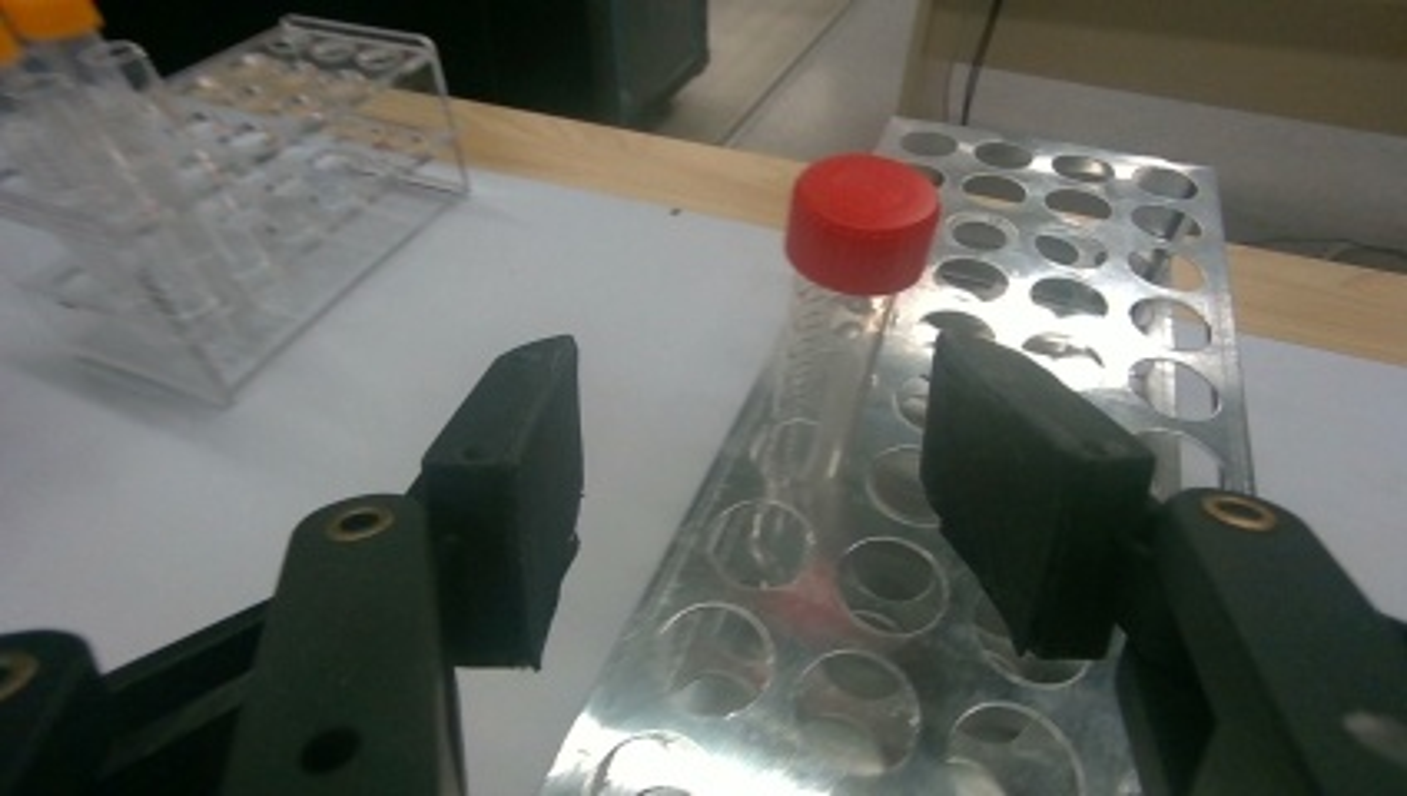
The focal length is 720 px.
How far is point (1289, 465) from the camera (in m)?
0.236
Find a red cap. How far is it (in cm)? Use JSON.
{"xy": [861, 223], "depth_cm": 9.6}
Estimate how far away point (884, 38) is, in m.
2.300
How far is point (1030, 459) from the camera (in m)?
0.080
